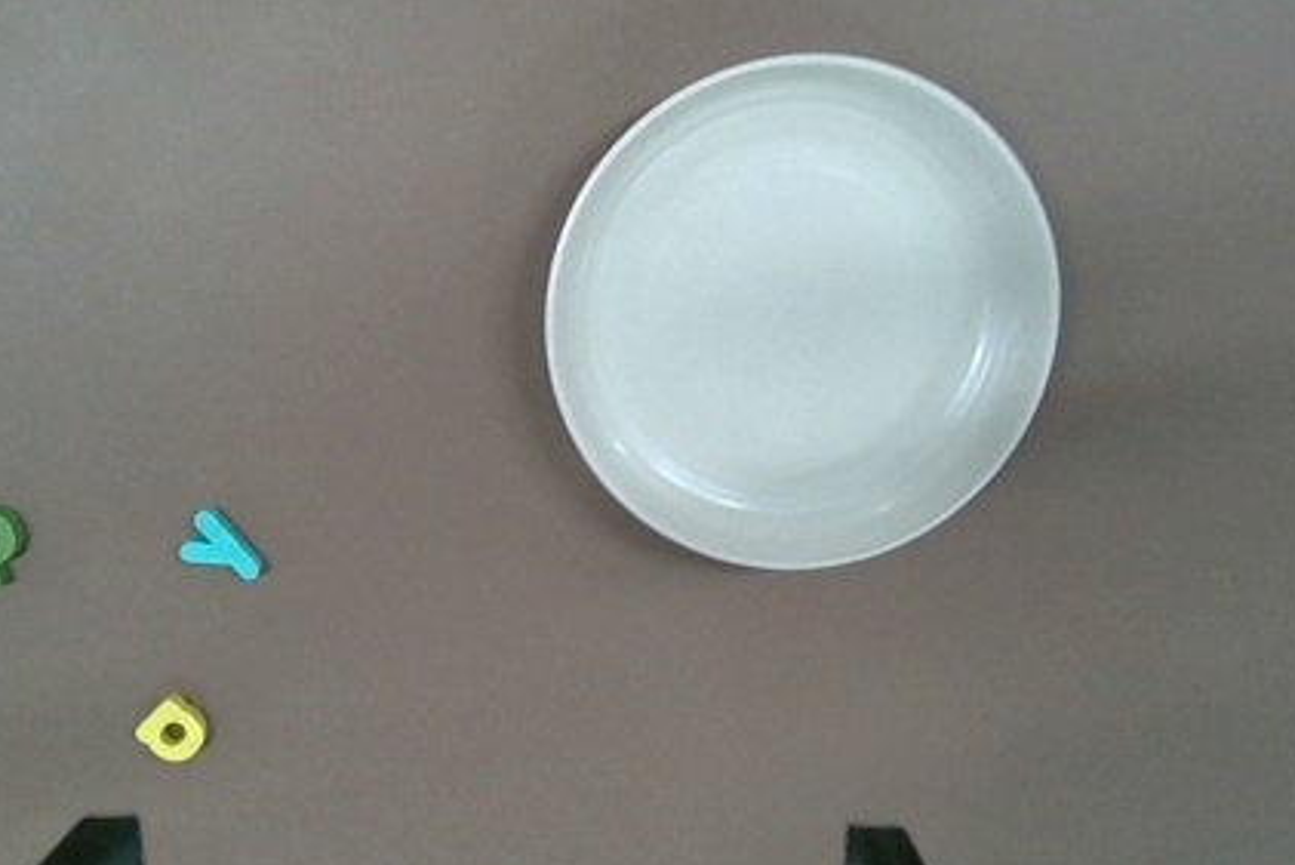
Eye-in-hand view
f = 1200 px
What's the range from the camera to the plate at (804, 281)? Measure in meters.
approximately 0.471 meters
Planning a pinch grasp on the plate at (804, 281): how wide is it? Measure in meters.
approximately 0.197 meters
